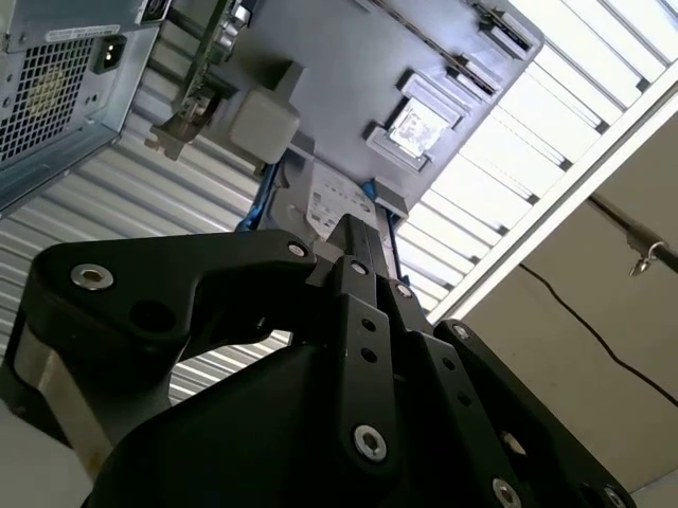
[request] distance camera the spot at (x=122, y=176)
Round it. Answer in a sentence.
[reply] The spot at (x=122, y=176) sits about 14 inches away.
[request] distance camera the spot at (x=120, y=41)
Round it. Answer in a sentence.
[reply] The spot at (x=120, y=41) sits about 11 inches away.
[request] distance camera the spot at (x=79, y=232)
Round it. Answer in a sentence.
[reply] The spot at (x=79, y=232) sits about 16 inches away.
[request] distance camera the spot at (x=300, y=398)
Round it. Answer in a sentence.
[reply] The spot at (x=300, y=398) sits about 3 inches away.
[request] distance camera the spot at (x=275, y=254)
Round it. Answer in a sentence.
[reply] The spot at (x=275, y=254) sits about 4 inches away.
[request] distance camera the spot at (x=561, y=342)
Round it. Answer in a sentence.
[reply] The spot at (x=561, y=342) sits about 62 inches away.
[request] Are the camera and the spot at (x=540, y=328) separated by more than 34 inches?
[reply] yes
